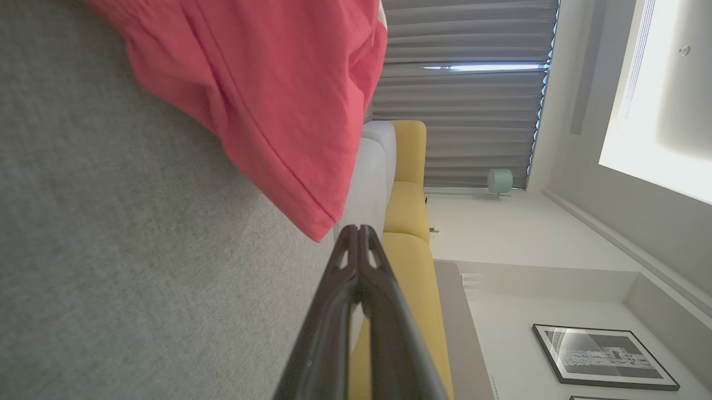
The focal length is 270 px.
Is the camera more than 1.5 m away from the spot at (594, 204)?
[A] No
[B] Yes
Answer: [B]
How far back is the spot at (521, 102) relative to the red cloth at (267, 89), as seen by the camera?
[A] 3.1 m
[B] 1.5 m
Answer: [A]
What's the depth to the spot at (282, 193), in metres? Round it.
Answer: 0.1 m.
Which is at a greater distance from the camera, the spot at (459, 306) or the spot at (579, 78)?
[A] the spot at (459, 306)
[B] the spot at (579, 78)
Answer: [B]
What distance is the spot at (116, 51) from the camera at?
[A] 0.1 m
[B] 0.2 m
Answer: [A]
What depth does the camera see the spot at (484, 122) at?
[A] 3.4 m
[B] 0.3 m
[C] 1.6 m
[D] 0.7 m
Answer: [A]
